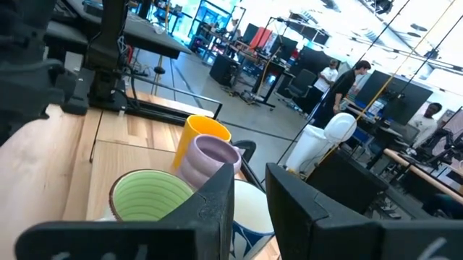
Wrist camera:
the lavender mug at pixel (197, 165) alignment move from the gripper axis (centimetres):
left: 5.6; down: 10.3
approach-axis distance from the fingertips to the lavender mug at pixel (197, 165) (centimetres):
19.5
